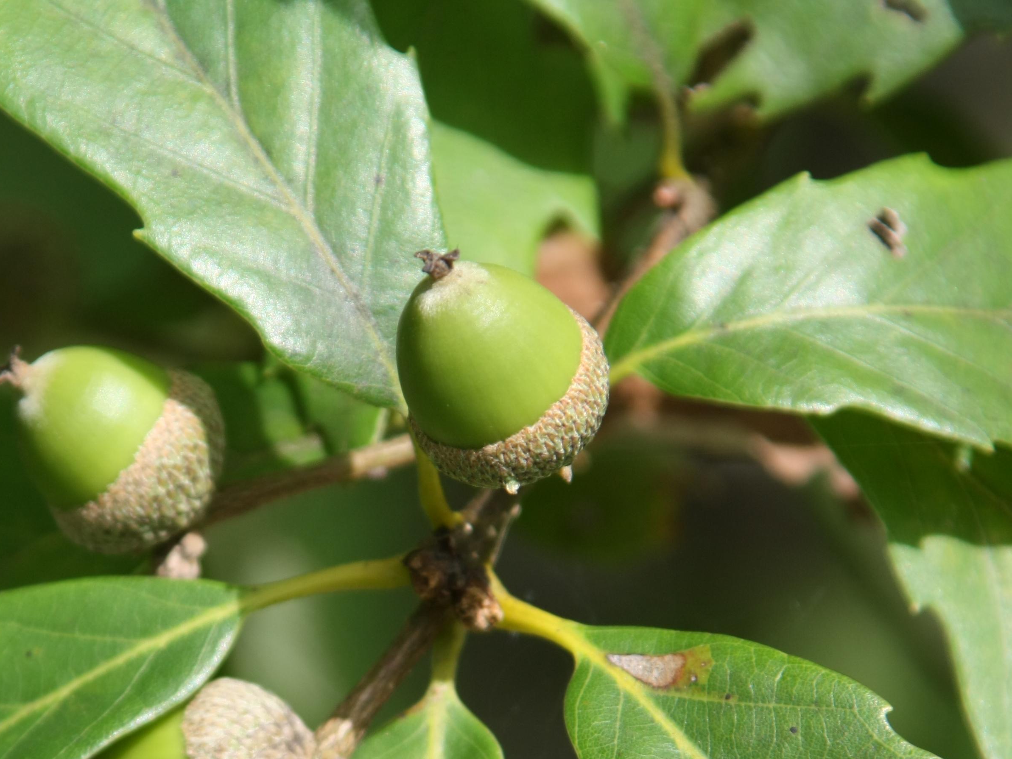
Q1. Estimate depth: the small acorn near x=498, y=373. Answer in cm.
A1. Maybe 12.0 cm.

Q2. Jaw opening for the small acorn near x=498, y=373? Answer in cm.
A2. roughly 1.5 cm

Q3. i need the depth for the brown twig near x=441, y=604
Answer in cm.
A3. Depth: 13.7 cm.

